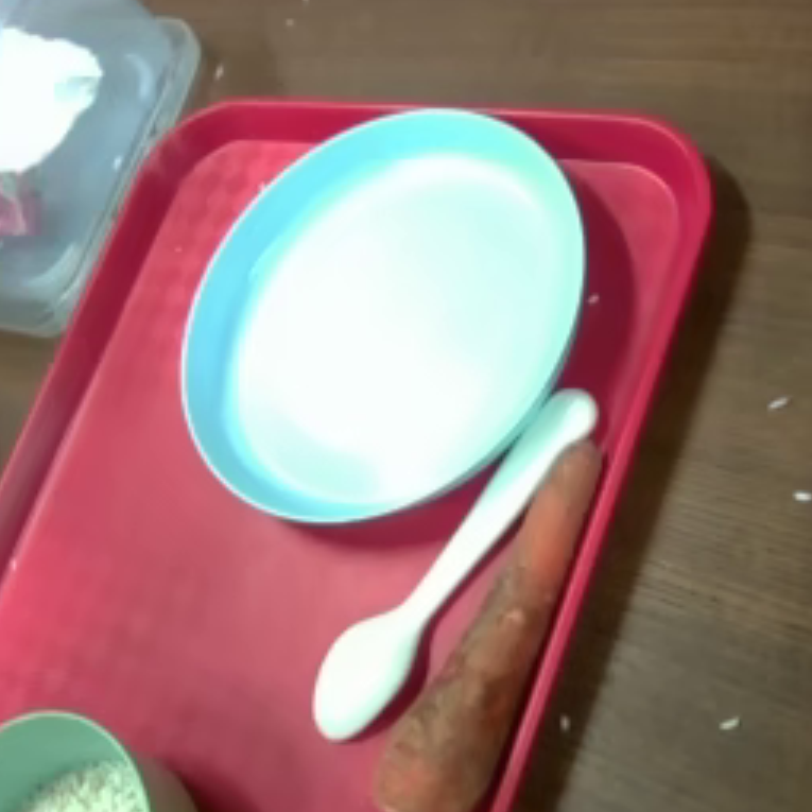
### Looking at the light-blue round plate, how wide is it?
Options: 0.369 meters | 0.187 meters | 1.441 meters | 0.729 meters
0.187 meters

